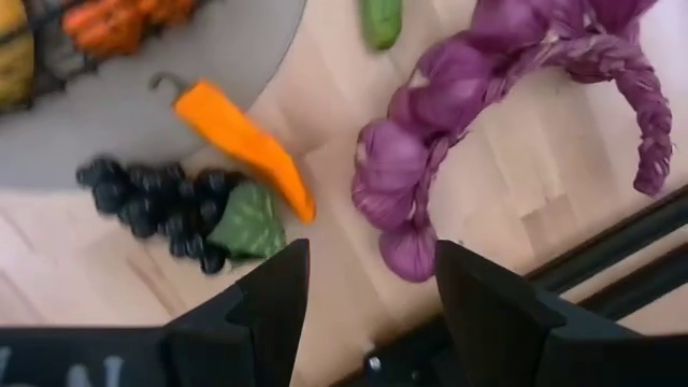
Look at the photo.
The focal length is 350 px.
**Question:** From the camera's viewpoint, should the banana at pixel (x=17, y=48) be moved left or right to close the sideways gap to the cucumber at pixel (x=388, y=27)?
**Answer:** right

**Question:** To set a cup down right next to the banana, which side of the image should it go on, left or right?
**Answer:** left

